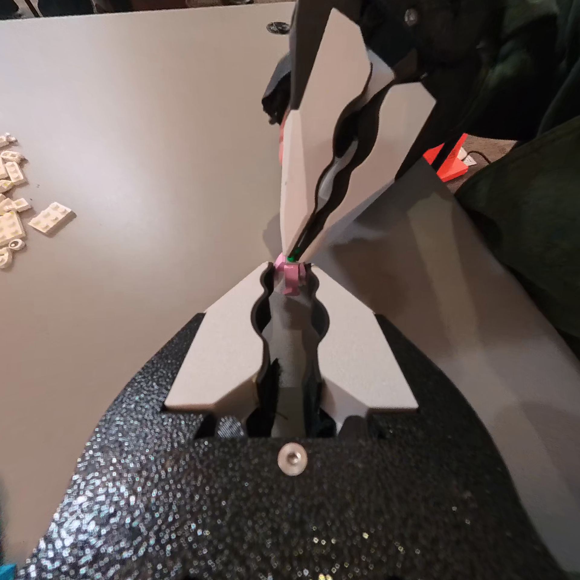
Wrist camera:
the point at [104, 278] depth value (millimetres):
164
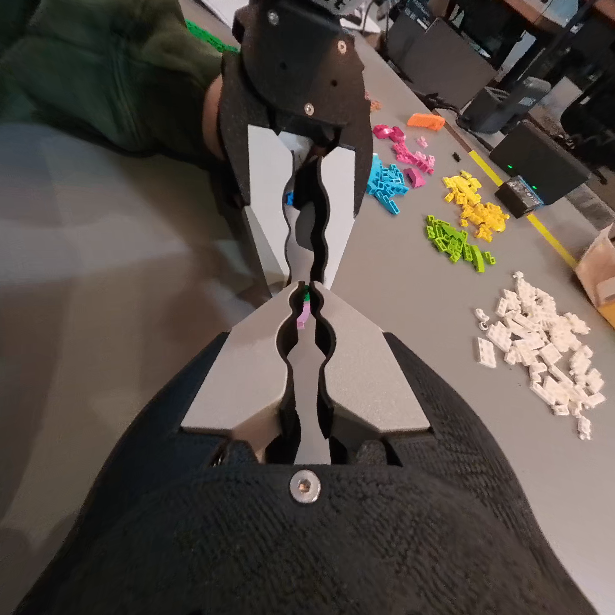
the point at [225, 480] depth value (millimetres):
51
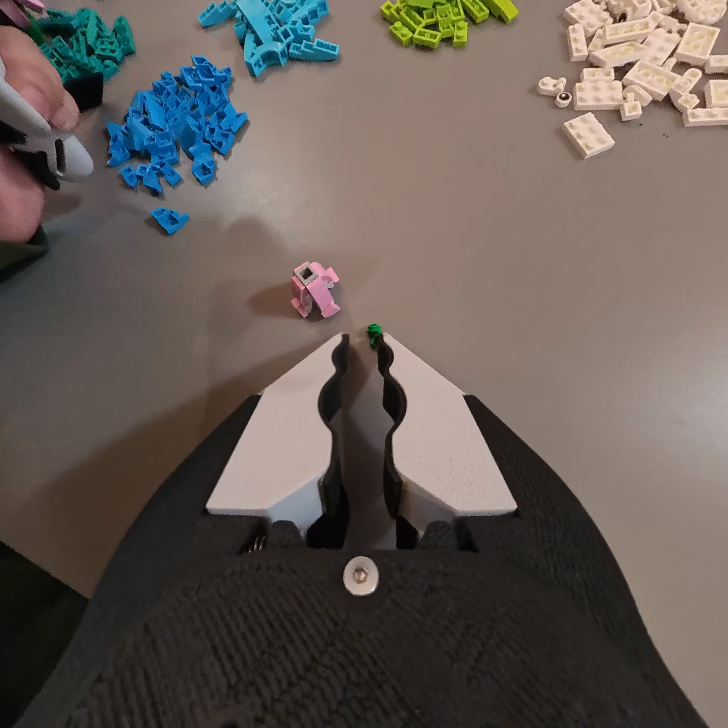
the point at [311, 109] depth value (millimetres):
194
